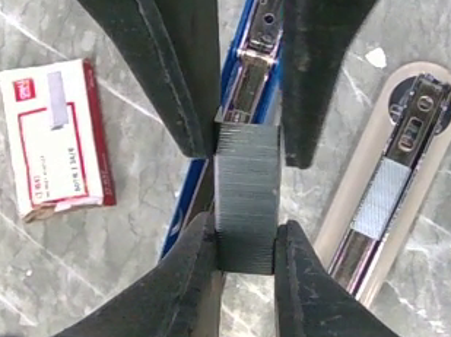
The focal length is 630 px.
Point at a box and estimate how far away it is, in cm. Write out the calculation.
Position in the image: (54, 129)
Edges: (45, 66), (68, 209)
Apparent size = √((68 - 45)² + (209 - 66)²) = 145 px
Physical size ≈ 6.4 cm
Depth = focal length × physical size / apparent size = 630 × 6.4 / 145 = 27.8 cm
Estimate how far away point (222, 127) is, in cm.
11.8
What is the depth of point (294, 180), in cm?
28.1
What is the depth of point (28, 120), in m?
0.278
